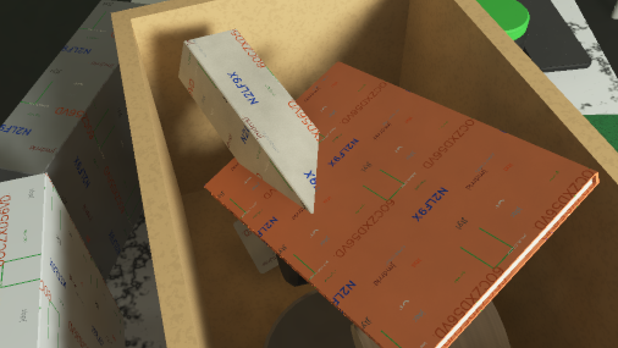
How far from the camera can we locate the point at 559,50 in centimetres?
73.5

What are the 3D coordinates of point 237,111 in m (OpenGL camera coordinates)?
(-0.048, 0.041, -0.392)

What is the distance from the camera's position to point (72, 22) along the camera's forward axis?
7.112 feet

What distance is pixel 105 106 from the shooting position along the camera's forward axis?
491 millimetres

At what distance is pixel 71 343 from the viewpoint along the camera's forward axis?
1.149 feet

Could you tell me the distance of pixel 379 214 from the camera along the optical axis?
34.0cm

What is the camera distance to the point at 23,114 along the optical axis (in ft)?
1.51

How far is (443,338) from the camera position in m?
0.28

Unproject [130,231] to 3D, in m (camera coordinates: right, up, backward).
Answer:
(-0.178, -0.057, -0.578)

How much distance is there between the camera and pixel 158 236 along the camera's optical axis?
31.2cm

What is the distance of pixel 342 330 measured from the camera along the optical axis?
0.50m

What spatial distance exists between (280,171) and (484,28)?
0.580 ft

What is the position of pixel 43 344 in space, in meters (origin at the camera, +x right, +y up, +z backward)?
(-0.139, -0.089, -0.301)
